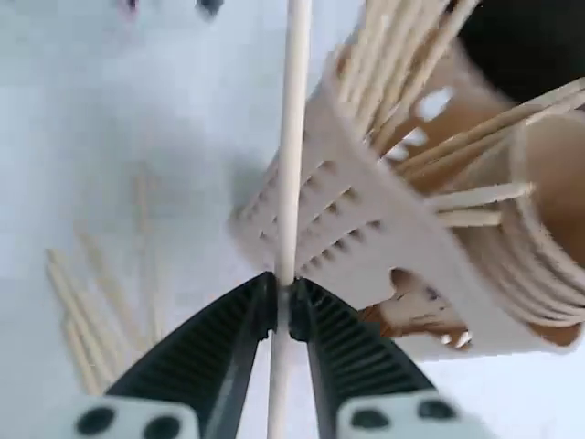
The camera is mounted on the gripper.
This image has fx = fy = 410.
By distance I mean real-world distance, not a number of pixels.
[request] distance between the spot at [227, 310] and the spot at [69, 422]? No need to be exact. Spell it out.
[reply] Five centimetres.
[request] How much further from the camera does the spot at [227, 310] appear to be than the spot at [69, 422]? No need to be exact. Spell it out.
[reply] Four centimetres.
[request] Find the distance between the spot at [118, 212] and the camera. No need to be exact. Spell it out.
[reply] Twenty-nine centimetres.
